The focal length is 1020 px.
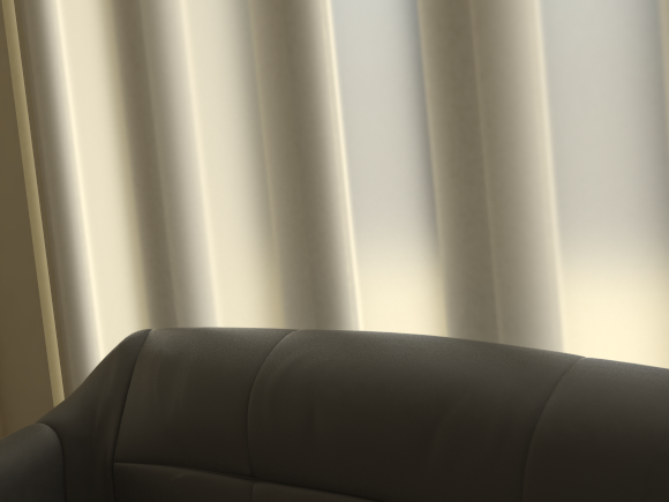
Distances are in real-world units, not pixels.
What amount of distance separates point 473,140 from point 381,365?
551mm

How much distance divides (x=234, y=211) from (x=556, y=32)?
1.06m

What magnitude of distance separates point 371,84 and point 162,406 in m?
0.95

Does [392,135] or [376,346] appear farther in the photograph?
[392,135]

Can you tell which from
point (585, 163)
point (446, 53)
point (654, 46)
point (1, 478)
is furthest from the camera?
point (1, 478)

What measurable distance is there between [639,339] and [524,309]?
262mm

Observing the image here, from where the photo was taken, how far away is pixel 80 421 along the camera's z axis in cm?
273

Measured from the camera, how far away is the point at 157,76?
2.94 meters

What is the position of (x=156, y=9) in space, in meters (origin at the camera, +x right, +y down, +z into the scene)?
(-0.51, -0.69, 2.89)

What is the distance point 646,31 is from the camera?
6.70 feet

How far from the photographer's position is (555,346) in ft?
7.53

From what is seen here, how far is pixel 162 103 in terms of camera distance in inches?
116

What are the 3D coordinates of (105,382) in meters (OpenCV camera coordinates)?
(-0.63, 0.36, 2.78)

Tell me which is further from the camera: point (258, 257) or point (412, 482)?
point (258, 257)

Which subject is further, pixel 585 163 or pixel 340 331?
pixel 340 331

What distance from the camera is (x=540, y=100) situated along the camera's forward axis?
7.24ft

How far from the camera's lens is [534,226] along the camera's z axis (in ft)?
7.45

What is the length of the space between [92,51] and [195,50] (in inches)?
18.0

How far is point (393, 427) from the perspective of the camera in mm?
2096

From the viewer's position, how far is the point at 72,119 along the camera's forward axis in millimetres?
3220

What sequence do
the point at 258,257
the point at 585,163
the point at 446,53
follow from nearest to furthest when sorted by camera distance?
the point at 585,163, the point at 446,53, the point at 258,257

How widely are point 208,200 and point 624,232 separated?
1214 mm

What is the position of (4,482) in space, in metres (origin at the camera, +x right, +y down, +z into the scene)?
(-0.83, 0.58, 2.55)
